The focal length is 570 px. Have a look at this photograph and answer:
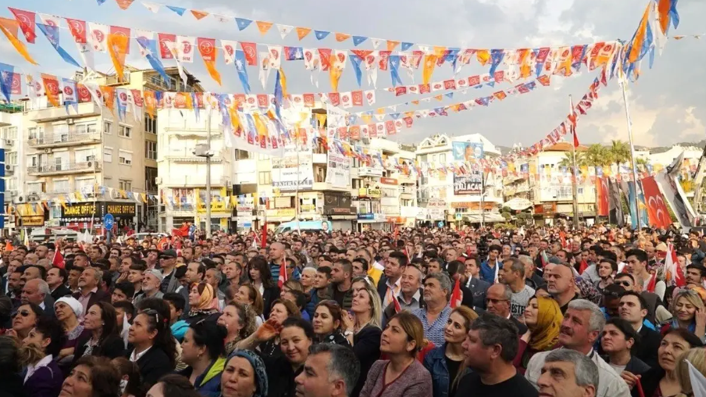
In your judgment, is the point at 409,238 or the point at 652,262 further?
the point at 409,238

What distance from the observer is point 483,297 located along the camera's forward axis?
852 cm

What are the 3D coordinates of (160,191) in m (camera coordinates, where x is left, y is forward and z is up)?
(17.70, 52.82, 0.66)

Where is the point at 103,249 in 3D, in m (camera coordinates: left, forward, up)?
(6.89, 15.84, -1.42)

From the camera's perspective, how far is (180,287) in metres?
8.84

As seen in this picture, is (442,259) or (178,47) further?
(178,47)

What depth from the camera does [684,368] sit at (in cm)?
374

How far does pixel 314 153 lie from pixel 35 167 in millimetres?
25399

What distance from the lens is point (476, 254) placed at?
14.0 metres

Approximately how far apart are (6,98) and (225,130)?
28.9 ft

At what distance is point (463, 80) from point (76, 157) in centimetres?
4204

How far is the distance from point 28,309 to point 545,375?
5140 mm

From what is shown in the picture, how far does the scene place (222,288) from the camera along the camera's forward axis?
29.8 feet

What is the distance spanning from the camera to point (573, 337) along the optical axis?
14.7 ft

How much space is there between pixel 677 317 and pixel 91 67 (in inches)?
520

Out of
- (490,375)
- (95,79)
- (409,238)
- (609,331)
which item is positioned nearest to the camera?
(490,375)

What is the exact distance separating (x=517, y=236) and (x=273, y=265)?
15.0 m

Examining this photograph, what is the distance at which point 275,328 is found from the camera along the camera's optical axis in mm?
4831

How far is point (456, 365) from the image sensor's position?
175 inches

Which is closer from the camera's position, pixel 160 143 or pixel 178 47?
pixel 178 47

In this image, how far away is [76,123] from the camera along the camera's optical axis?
166ft

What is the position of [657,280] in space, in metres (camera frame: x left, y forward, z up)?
(-5.02, 9.42, -1.36)

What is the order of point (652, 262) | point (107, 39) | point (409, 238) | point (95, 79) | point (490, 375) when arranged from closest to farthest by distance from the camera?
point (490, 375) → point (652, 262) → point (107, 39) → point (409, 238) → point (95, 79)
